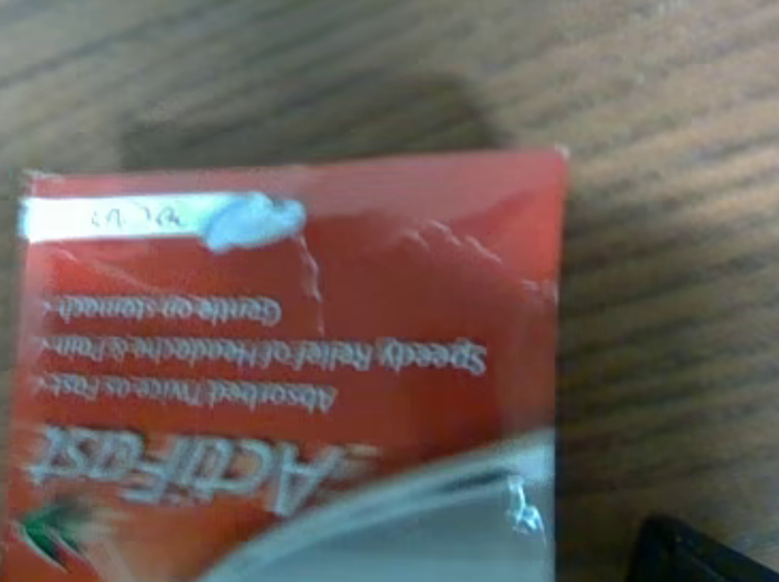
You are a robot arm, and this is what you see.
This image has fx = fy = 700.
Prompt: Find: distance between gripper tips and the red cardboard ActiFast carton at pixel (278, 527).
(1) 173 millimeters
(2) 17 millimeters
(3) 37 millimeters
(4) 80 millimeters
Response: (2) 17 millimeters

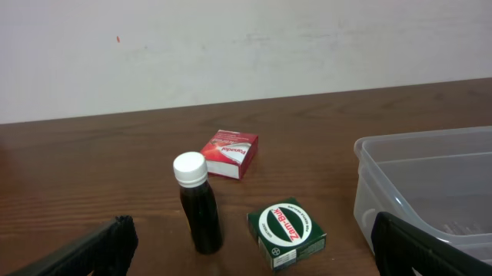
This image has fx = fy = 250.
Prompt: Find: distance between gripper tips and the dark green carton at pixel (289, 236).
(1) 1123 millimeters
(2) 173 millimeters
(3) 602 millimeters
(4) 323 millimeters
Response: (2) 173 millimeters

